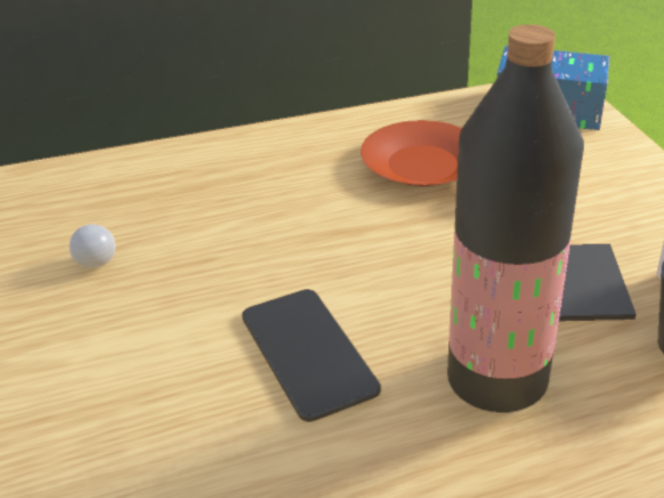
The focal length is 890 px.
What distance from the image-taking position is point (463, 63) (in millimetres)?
1582

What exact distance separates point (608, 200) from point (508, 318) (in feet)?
1.188

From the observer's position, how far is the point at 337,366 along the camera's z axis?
0.764 m

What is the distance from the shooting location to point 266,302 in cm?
83.6

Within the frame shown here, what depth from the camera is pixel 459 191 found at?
63.4 cm

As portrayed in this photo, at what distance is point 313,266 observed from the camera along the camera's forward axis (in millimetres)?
890

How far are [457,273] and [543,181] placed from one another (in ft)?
0.385

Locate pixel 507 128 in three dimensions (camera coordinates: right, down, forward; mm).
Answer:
(116, -80, 583)

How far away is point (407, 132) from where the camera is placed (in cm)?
106.8

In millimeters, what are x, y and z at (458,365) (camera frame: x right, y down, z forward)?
(103, 95, 721)

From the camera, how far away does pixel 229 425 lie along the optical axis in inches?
28.70

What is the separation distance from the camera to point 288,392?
0.745 m

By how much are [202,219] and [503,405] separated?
40.2 cm

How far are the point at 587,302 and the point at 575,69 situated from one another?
37.9 centimetres

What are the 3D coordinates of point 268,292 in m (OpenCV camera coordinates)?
(-0.060, 0.041, 0.861)

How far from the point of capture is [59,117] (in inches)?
56.28

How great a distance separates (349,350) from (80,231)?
11.59 inches
